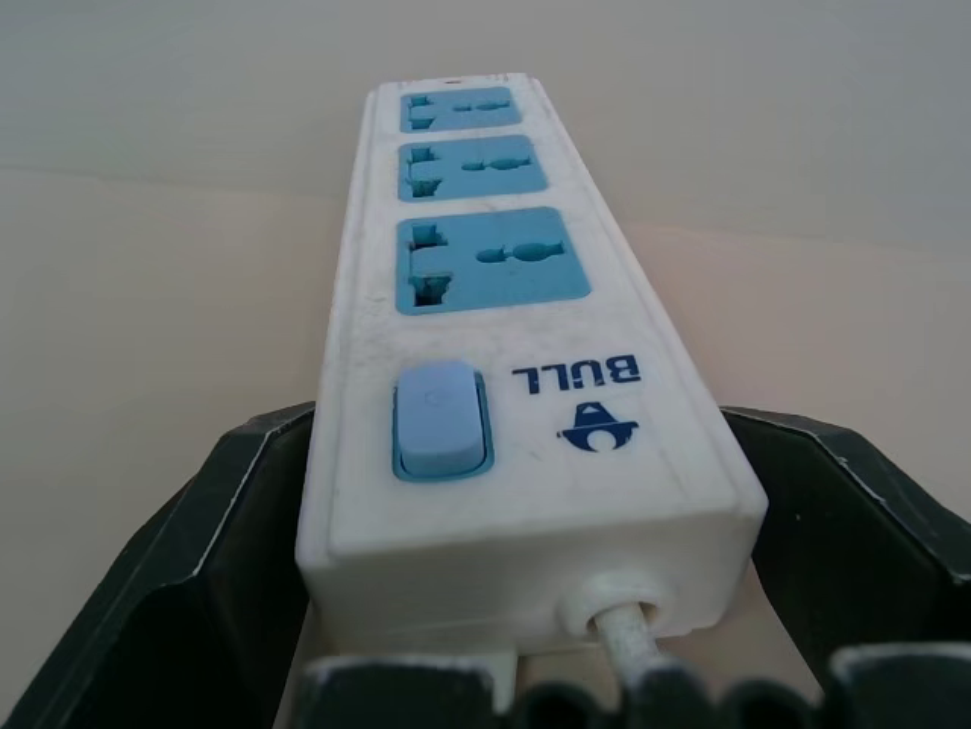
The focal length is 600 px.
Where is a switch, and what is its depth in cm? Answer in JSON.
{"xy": [440, 432], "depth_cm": 7.3}
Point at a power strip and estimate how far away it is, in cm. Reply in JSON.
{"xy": [527, 467], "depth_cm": 7.2}
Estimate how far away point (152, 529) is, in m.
0.063
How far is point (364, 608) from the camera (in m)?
0.071
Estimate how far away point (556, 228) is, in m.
0.111
